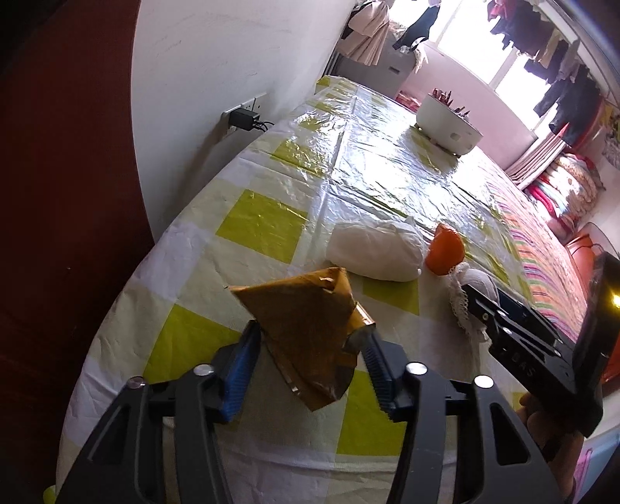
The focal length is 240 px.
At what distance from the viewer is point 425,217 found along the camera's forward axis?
10.57 inches

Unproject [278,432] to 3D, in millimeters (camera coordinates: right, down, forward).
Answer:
(-17, 88, 100)

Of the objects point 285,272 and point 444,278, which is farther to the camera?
point 444,278

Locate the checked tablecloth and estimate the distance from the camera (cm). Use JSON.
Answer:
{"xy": [256, 225], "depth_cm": 16.8}

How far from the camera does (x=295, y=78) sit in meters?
0.775

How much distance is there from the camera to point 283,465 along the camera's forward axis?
0.090 metres

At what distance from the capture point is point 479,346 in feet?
0.604

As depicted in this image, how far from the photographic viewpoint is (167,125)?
300mm

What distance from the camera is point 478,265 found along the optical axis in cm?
26.3

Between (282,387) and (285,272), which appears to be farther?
(285,272)

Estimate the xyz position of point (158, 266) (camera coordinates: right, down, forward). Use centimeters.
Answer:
(-9.3, 0.2, 12.5)

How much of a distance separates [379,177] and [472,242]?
0.567 ft

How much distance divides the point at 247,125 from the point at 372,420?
2.000 feet

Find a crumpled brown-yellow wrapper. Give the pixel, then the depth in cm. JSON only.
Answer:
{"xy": [310, 330], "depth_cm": 9.8}

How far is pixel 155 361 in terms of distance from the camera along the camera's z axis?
9.8 cm

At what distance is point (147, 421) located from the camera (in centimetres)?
4.8

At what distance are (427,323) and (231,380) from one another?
16.2 centimetres

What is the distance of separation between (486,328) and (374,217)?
0.478 ft

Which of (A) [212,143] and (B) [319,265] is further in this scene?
(A) [212,143]
